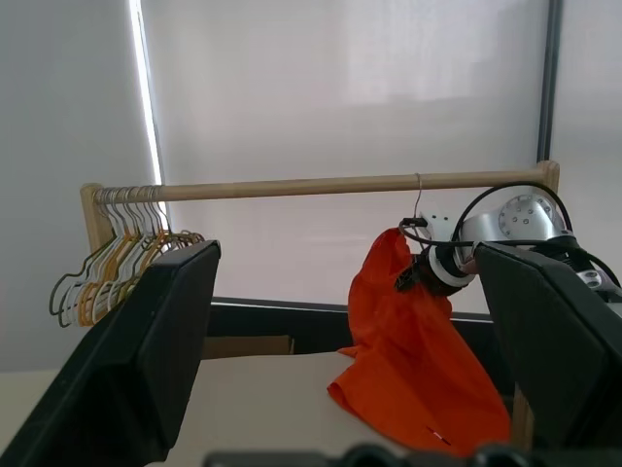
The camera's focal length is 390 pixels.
1. What's the depth of the surface at 227,85 in this frame?
104.4 cm
2. Out of the smooth pale wooden rail near 321,184 and the surface at 459,388, which is closer in?
the surface at 459,388
